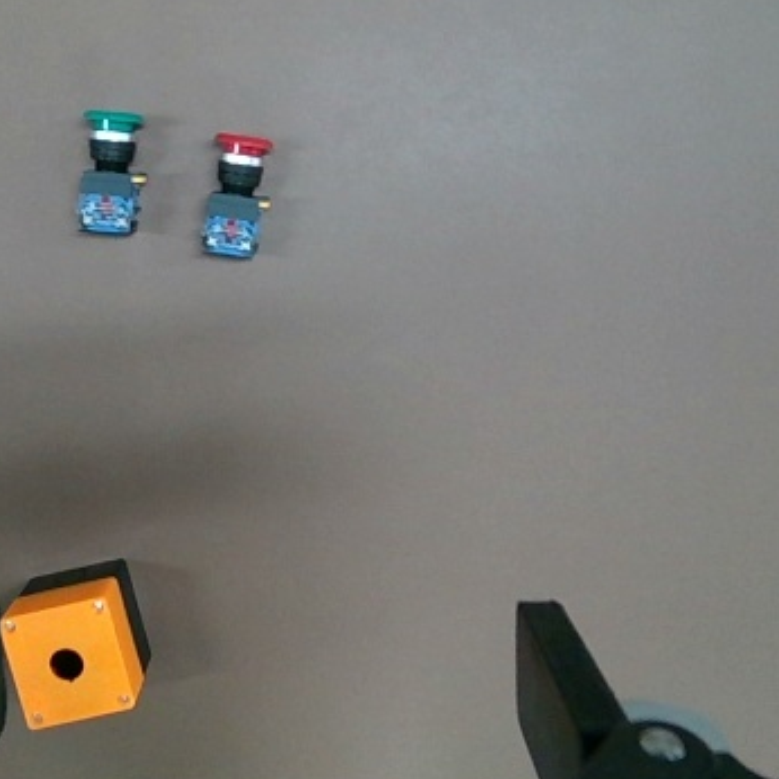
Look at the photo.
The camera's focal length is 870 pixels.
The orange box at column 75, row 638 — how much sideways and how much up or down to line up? The horizontal and vertical correction to target the orange box at column 75, row 638 is 141 mm left and 198 mm down.
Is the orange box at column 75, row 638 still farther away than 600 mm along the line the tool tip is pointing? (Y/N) N
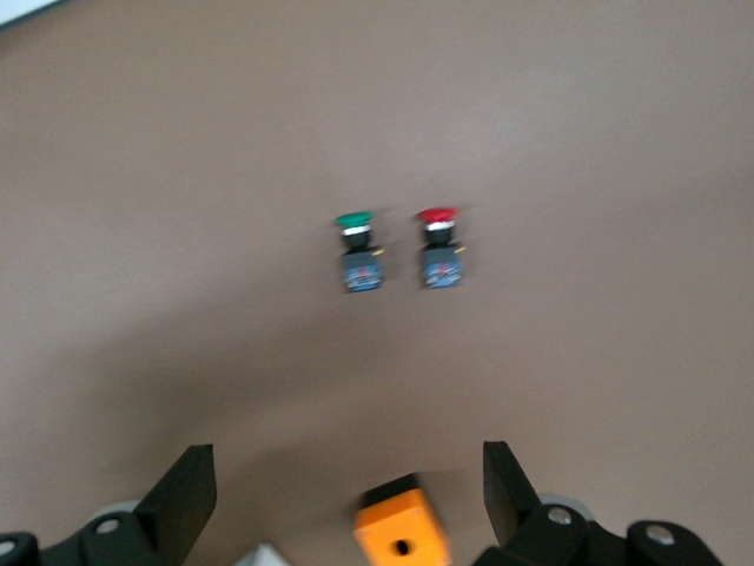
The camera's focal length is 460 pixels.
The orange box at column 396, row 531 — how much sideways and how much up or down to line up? The horizontal and vertical correction to target the orange box at column 396, row 531 is 31 mm right and 236 mm down.
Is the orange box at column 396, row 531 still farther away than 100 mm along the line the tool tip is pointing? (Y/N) Y
